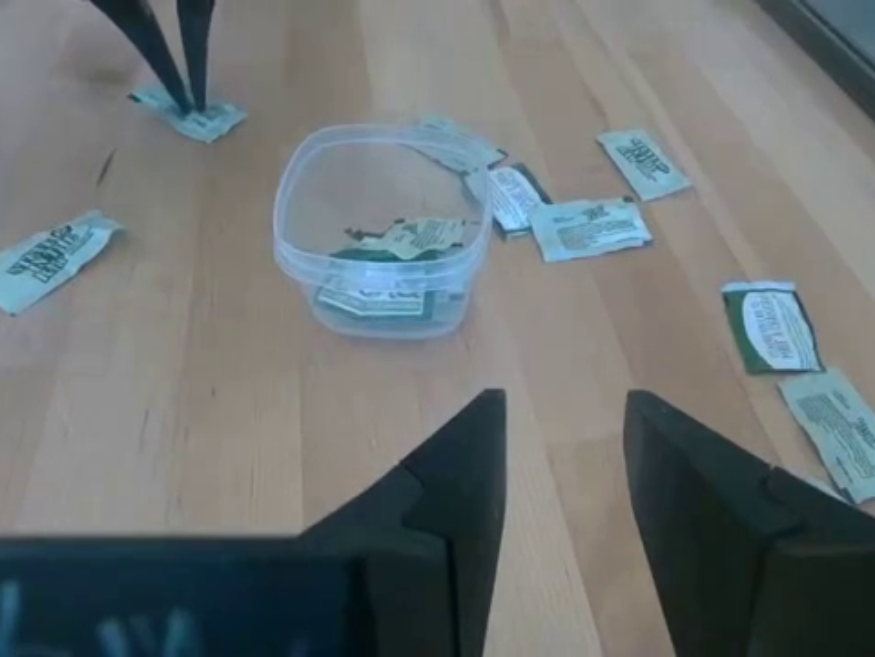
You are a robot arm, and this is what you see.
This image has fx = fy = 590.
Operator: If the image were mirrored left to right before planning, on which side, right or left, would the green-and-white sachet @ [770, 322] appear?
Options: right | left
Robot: left
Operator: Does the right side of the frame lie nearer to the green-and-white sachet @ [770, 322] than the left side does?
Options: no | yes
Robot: yes
